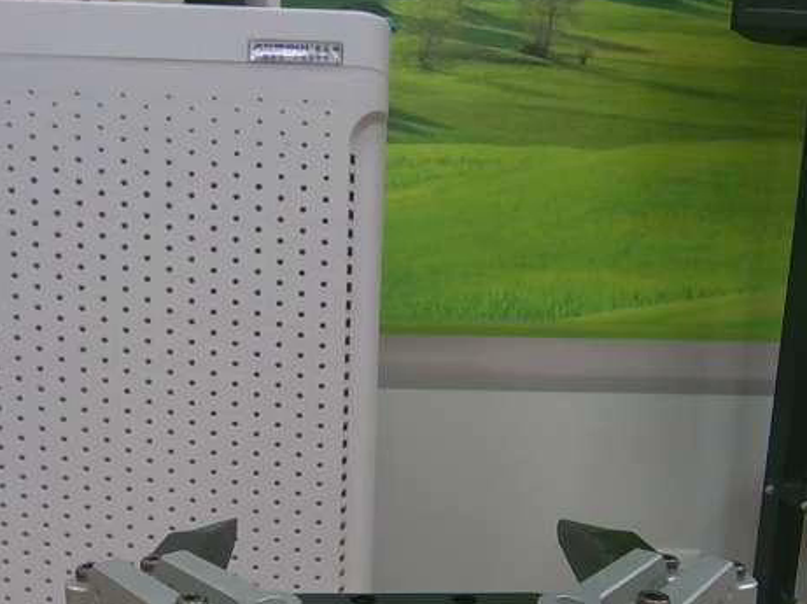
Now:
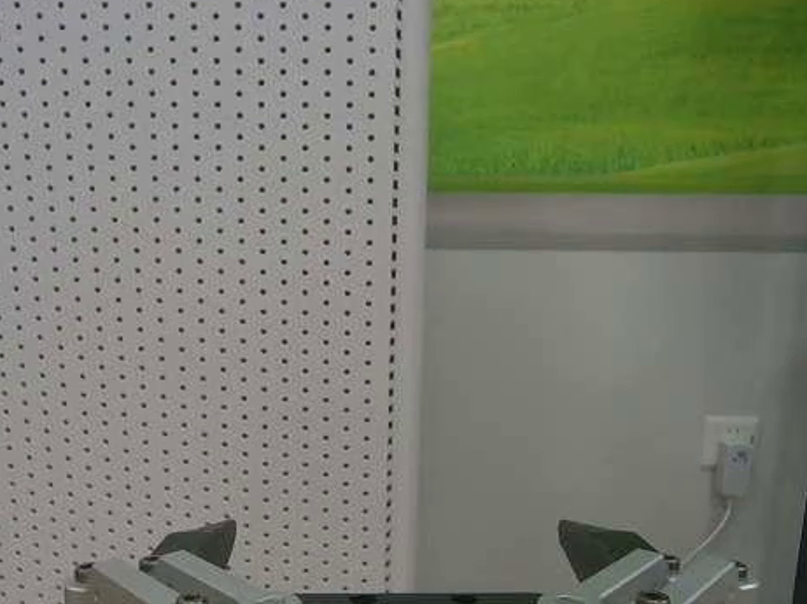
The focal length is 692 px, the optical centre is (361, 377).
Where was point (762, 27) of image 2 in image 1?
[697, 187]
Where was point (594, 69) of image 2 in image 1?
[541, 221]
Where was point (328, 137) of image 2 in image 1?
[278, 383]
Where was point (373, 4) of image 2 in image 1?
[323, 260]
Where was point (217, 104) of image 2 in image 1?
[169, 349]
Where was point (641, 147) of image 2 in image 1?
[587, 295]
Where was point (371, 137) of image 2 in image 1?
[321, 383]
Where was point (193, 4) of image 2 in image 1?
[146, 255]
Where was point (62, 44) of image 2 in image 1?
[13, 290]
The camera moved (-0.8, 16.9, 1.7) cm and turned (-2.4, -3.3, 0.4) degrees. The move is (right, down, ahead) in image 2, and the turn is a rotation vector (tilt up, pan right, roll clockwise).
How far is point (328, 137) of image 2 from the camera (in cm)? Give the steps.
Same point in image 1: (278, 383)
Lens distortion: small
Corrected for the turn = (278, 383) rotated by (2.4, 3.3, -0.4) degrees = (318, 354)
Shift in y = 354 - 137 = 217 px
Pixels from centre = 354 - 377 = -23 px
Depth = (focal length × move down - pixels from centre × move ahead) / shift = (692 × 16.9 - (-23) × 1.7) / 217 = (11694.8 - (-39.1)) / 217 = 11733.9 / 217 = 54.1 cm
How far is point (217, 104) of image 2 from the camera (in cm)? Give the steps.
Same point in image 1: (169, 349)
Lens distortion: small
Corrected for the turn = (169, 349) rotated by (2.4, 3.3, -0.4) degrees = (211, 322)
Shift in y = 322 - 104 = 218 px
Pixels from centre = 322 - 377 = -55 px
Depth = (focal length × move down - pixels from centre × move ahead) / shift = (692 × 16.9 - (-55) × 1.7) / 218 = (11694.8 - (-93.5)) / 218 = 11788.3 / 218 = 54.1 cm
